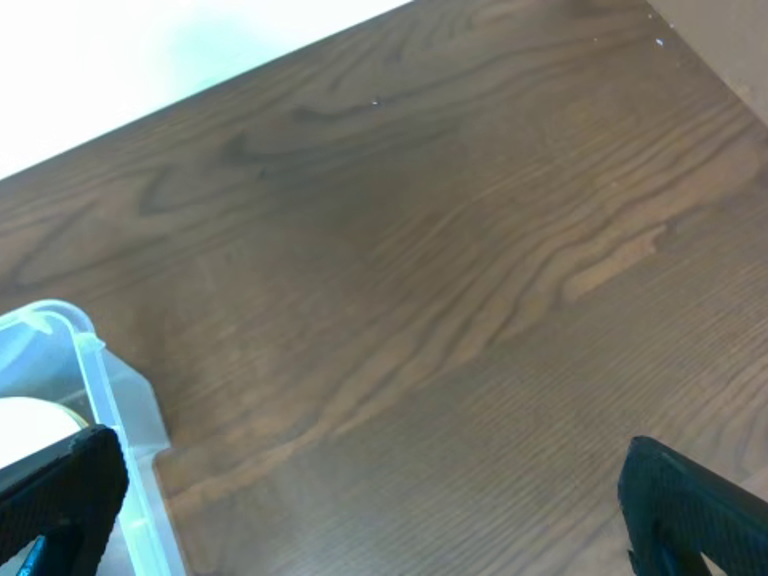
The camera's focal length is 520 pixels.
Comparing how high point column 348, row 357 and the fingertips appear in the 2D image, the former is higher.
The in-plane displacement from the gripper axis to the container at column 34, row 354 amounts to 20.9 cm left and 10.3 cm down.
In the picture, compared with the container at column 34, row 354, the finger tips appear lower.
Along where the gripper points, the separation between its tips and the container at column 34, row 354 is 20.4 cm.
